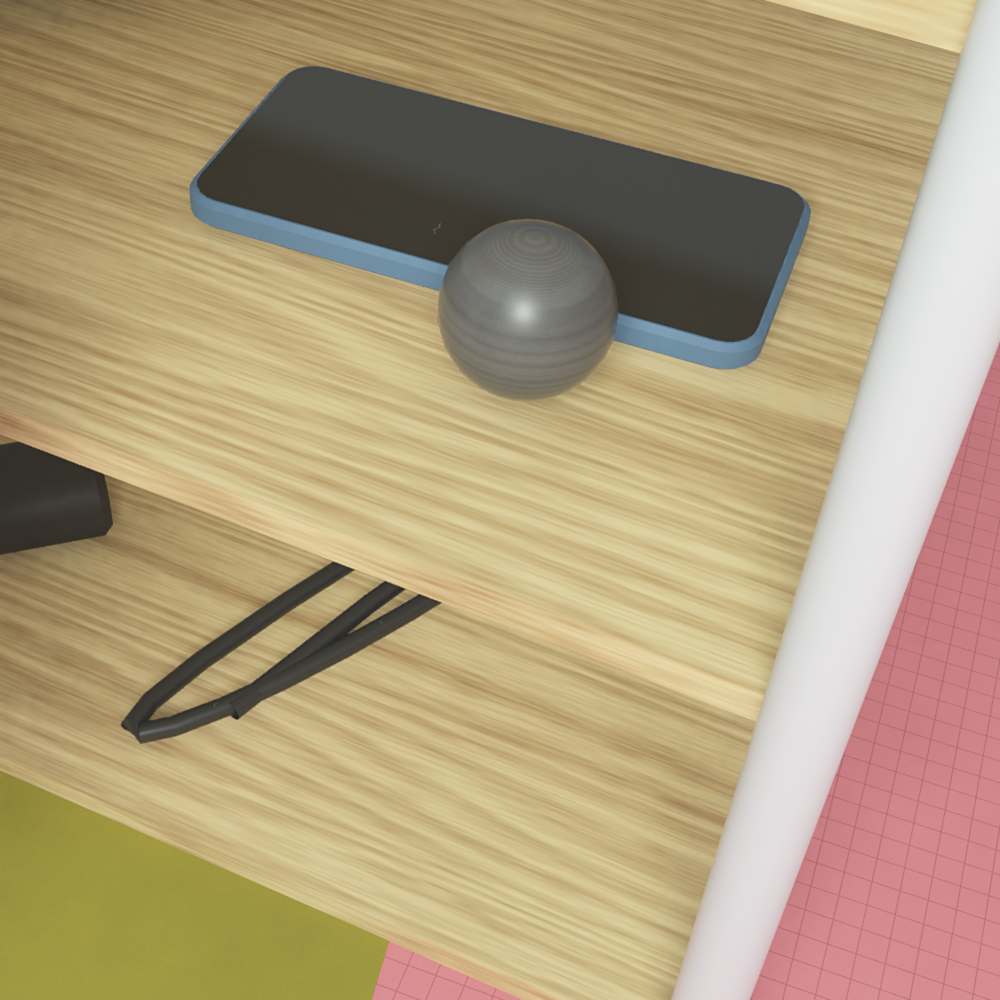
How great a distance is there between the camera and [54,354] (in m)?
0.365

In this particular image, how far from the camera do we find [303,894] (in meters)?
0.445

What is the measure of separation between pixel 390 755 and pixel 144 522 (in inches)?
4.81

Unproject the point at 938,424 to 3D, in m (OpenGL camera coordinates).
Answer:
(0.066, 0.011, -0.244)

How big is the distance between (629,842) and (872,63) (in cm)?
23.9

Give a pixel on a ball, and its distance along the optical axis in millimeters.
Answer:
(527, 310), 336 millimeters

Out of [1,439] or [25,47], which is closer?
[25,47]

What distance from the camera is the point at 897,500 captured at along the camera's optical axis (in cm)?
25.6

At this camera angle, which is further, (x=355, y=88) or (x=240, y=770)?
(x=240, y=770)

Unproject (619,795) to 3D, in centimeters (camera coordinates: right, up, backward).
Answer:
(3.5, -8.6, -46.9)

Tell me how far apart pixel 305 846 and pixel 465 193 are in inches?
7.27

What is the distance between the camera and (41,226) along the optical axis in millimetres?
397

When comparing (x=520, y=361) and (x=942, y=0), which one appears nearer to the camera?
(x=942, y=0)

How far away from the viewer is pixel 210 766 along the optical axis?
466mm

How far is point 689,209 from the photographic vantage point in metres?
0.407

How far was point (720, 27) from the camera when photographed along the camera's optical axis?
487mm

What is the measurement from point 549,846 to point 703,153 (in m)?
0.197

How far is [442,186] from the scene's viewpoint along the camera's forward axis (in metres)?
0.406
